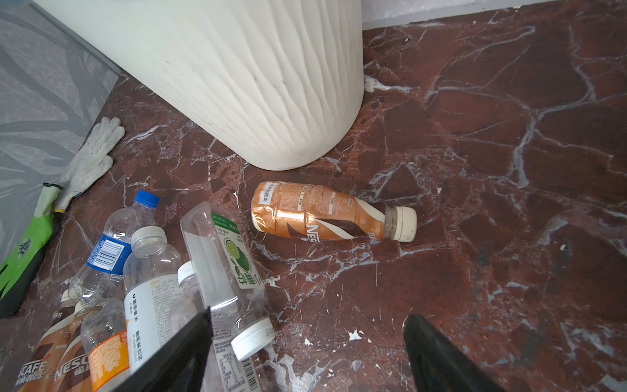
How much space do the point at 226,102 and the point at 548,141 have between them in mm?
306

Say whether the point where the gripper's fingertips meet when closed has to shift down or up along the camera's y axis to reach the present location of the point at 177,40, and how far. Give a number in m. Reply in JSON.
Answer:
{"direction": "up", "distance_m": 0.141}

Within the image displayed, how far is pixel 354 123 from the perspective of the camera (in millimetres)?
295

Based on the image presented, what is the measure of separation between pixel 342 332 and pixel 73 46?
85.6 cm

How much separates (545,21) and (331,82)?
274 mm

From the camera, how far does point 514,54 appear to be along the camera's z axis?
253mm

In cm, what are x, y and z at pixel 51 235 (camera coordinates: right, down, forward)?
(-51.1, 7.1, 44.4)

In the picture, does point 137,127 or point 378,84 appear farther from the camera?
point 137,127

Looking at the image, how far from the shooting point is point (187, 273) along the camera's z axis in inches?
9.64

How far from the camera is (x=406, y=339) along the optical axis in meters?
0.093

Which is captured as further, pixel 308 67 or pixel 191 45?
pixel 308 67

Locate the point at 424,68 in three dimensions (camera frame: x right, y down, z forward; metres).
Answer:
(0.156, -0.158, 0.287)

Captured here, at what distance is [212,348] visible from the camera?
207mm

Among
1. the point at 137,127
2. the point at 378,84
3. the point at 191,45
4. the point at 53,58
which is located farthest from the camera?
the point at 53,58

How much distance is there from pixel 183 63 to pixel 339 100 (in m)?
0.144

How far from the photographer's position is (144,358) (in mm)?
210

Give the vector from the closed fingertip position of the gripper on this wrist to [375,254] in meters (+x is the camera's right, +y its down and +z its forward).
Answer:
(0.076, 0.006, 0.142)

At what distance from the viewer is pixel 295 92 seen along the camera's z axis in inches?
7.31

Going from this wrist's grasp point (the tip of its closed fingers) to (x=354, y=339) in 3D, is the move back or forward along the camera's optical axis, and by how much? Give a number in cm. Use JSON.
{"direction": "forward", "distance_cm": 12.3}

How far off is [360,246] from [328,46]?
0.593ft

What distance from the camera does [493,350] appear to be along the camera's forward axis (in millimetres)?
182

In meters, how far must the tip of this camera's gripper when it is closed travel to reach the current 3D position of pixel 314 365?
0.167

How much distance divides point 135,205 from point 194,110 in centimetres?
22.5

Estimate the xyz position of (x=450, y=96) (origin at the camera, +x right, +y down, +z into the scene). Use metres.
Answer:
(0.174, -0.113, 0.264)

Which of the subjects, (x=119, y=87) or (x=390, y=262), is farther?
(x=119, y=87)

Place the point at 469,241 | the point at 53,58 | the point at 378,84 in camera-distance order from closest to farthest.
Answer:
the point at 469,241, the point at 378,84, the point at 53,58

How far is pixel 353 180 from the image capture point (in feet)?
0.888
